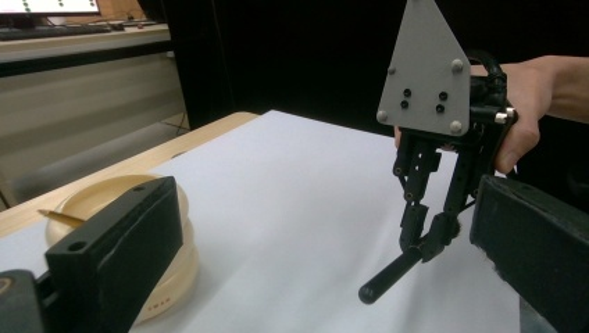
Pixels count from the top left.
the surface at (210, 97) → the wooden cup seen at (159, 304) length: 138 centimeters.
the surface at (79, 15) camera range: 145 centimeters.
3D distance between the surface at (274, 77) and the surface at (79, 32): 89 centimeters.
